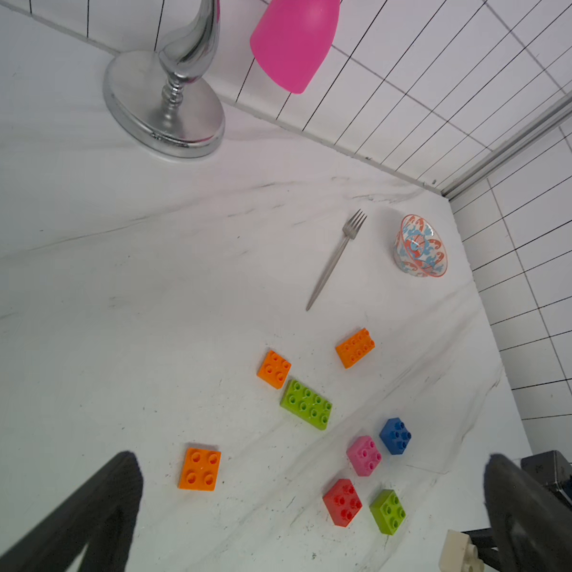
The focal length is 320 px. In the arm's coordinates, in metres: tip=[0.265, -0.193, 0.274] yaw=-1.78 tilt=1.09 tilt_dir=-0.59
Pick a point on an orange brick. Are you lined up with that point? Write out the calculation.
Orange brick: at (357, 346)
Spot straight below the gripper: (143, 473)
Gap right in the image ≈ 0.248 m
Gap up in the image ≈ 0.153 m
Image right, in the arm's axes = (cos(yaw), sin(yaw)) = (cos(-1.78), sin(-1.78)) = (-0.208, -0.978)
Image up, in the arm's axes = (-sin(yaw), cos(yaw)) = (0.978, -0.208)
Move = gap right × image right + gap up × image up = 0.248 × (-0.208, -0.978) + 0.153 × (0.978, -0.208) = (0.098, -0.274) m
New position = tip + move = (0.265, -0.193) + (0.098, -0.274) = (0.363, -0.467) m
Distance to move = √(0.098² + (-0.274)²) = 0.291 m
Lined up (within 0.02 m)? 0.291 ≥ 0.02, so no
